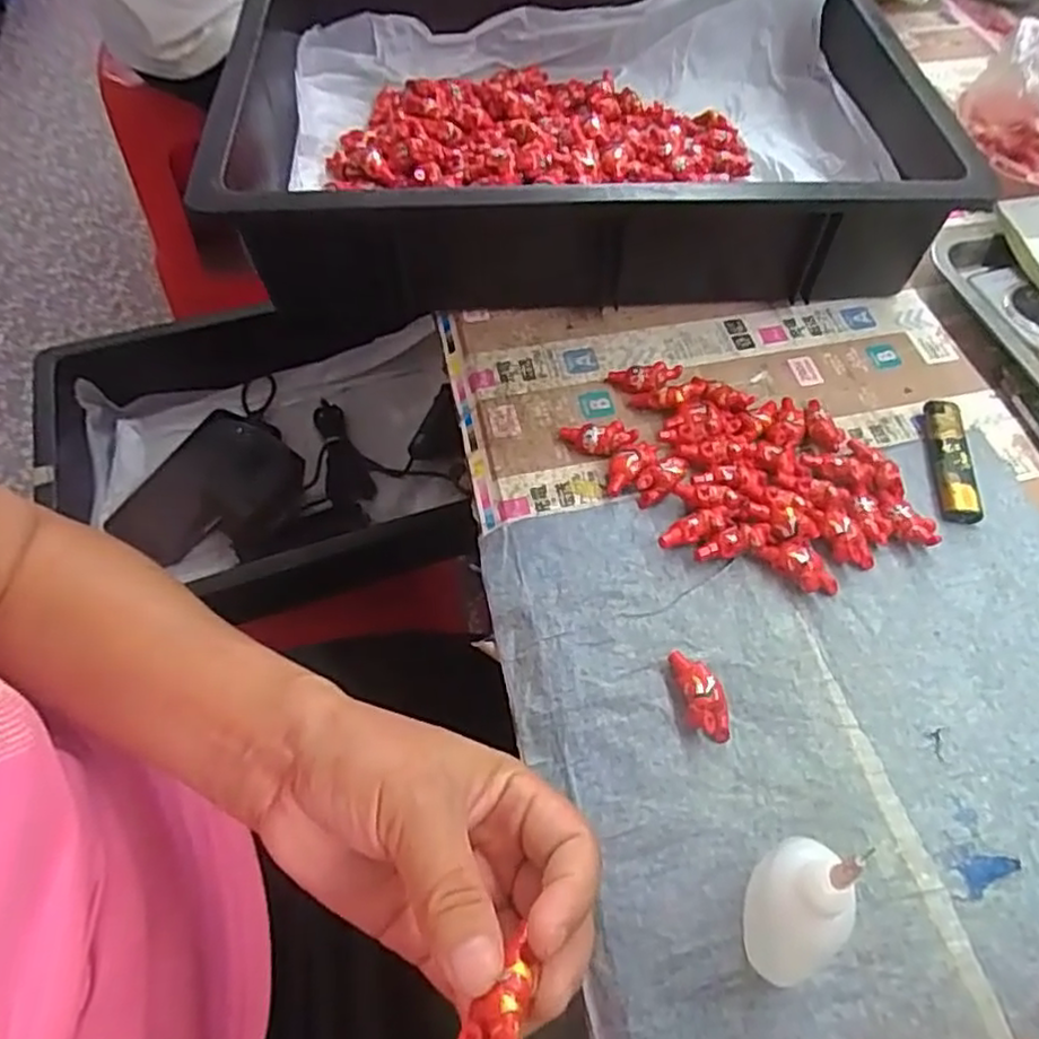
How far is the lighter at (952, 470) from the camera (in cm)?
42.2
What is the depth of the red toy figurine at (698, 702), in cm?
33.4
